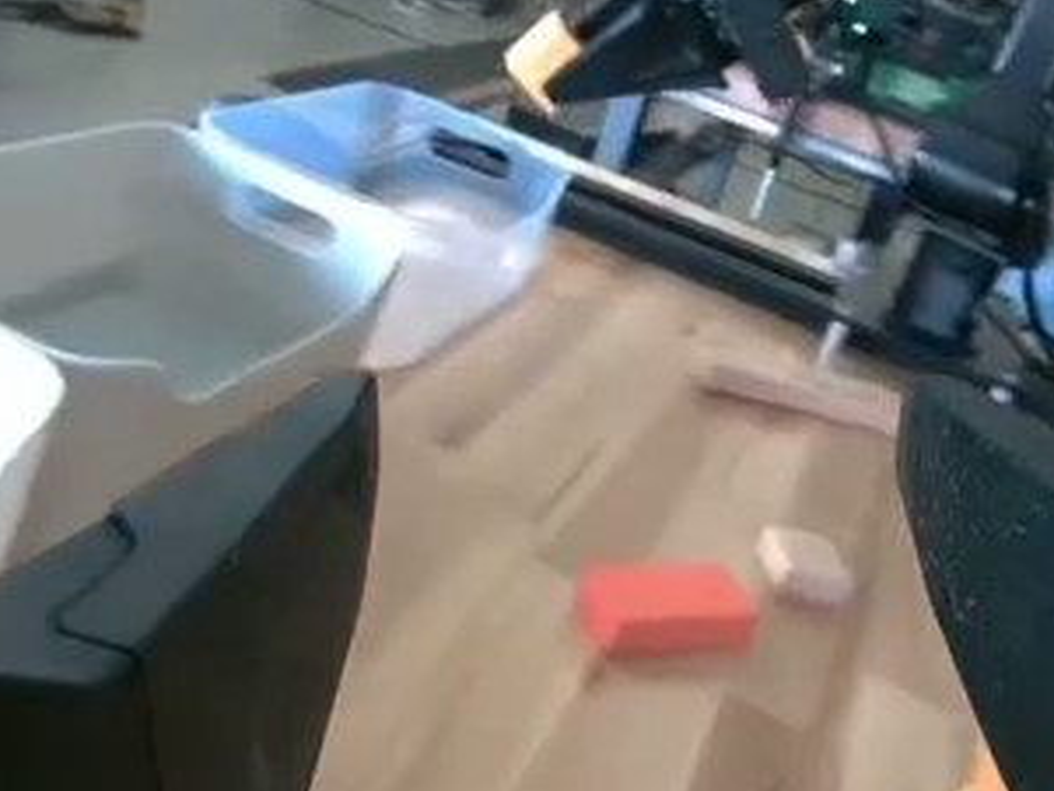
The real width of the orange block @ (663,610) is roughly 1.2 inches.
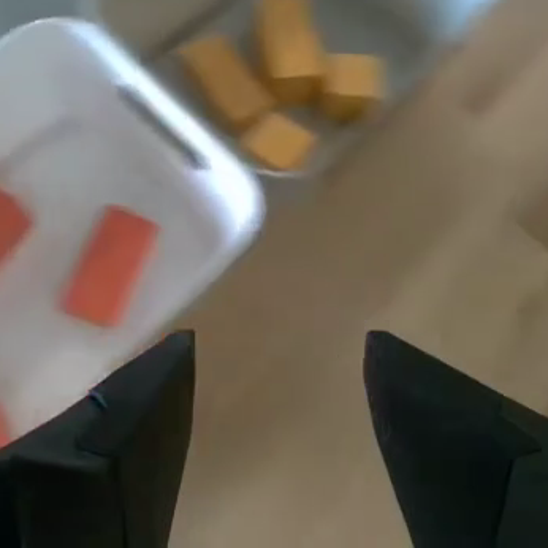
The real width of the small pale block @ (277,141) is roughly 1.3 inches.
